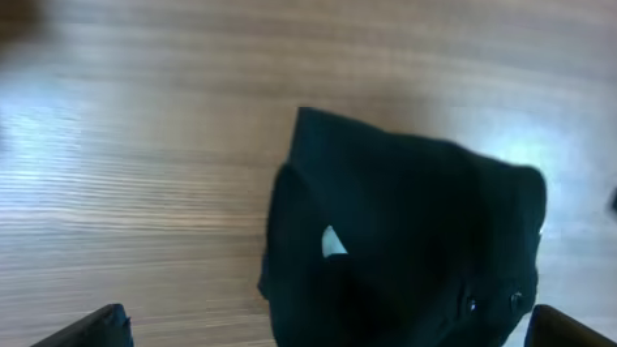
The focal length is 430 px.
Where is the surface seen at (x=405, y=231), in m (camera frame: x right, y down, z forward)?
(0.065, 0.039, 0.280)

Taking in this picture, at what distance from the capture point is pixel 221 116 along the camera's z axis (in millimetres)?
307

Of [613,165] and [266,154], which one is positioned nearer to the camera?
[266,154]

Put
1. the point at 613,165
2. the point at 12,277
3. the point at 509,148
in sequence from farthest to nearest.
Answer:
1. the point at 613,165
2. the point at 509,148
3. the point at 12,277

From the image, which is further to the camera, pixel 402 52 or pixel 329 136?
pixel 402 52

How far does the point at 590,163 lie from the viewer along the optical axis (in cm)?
39.5

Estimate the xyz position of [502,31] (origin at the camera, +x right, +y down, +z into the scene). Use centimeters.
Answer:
(17.0, -12.4, 36.0)

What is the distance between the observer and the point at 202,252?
311mm

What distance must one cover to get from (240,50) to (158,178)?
4.22 inches

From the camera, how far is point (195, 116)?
30.3 centimetres

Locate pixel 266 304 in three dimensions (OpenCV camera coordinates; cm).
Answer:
(-3.2, 10.0, 32.5)

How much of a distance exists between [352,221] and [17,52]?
238 mm

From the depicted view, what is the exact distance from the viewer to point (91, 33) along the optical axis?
0.284 meters

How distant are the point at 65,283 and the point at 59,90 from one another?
12.8 centimetres

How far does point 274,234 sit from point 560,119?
0.938 feet

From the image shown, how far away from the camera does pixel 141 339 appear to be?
11.99 inches

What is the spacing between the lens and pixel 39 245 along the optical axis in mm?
285

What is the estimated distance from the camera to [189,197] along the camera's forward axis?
30.6 centimetres

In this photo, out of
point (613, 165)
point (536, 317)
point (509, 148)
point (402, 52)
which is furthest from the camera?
point (613, 165)

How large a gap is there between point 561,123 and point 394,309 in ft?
0.829

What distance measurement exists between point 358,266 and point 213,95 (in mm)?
156

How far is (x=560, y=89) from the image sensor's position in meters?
0.380

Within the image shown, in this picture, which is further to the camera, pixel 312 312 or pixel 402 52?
pixel 402 52
